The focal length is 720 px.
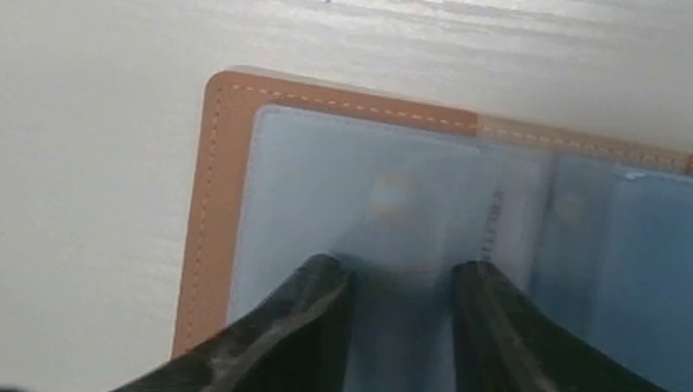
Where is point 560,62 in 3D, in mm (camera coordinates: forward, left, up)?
(143, -44, 27)

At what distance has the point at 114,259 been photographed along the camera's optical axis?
6.84 inches

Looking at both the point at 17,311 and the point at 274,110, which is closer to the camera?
the point at 274,110

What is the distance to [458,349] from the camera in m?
0.143

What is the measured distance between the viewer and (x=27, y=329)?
0.182 meters

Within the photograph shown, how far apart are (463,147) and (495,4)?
30 millimetres

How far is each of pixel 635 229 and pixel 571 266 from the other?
15 mm

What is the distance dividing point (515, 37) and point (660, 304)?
62mm

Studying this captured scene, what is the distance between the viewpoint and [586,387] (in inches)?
3.13

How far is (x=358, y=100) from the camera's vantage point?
15.4cm

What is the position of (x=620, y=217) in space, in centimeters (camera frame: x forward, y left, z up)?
(14.3, -5.6, -0.4)

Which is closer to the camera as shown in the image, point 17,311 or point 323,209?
point 323,209

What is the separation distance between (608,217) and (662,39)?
1.47 inches

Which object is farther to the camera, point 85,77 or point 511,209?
point 85,77

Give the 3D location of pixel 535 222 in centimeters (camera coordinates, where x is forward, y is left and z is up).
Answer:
(14.7, -3.9, -0.6)

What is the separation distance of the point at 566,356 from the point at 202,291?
0.326 ft

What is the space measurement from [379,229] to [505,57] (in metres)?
0.045

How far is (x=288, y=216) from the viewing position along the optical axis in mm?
160

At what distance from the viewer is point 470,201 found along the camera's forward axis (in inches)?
5.89

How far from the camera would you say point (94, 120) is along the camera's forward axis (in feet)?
0.559

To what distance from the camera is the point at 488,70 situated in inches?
5.78
